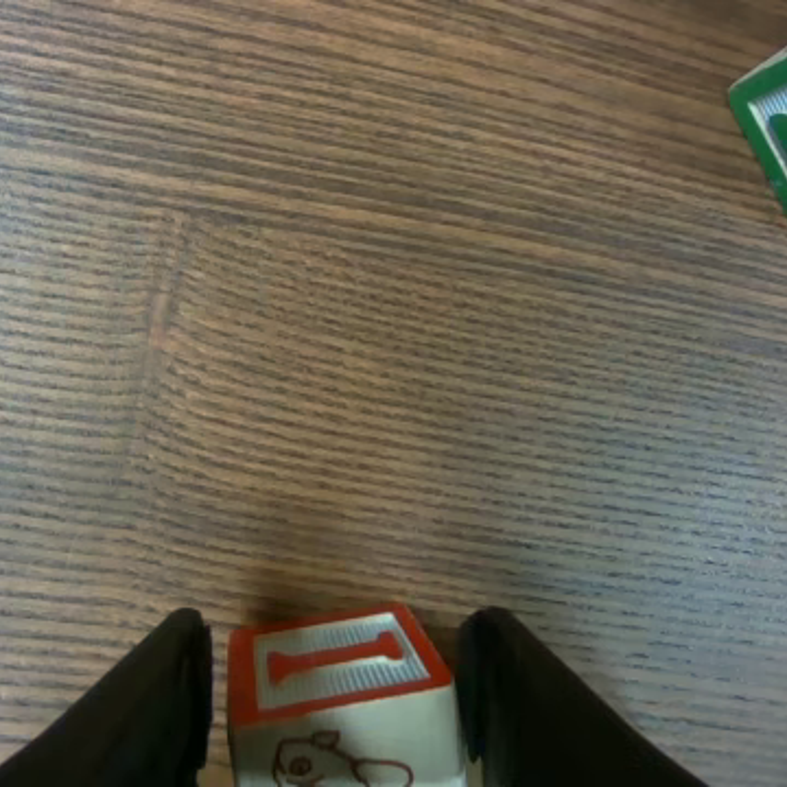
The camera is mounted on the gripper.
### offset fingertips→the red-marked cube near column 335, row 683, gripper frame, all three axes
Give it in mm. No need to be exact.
1 millimetre to the left, 4 millimetres down and 3 millimetres back

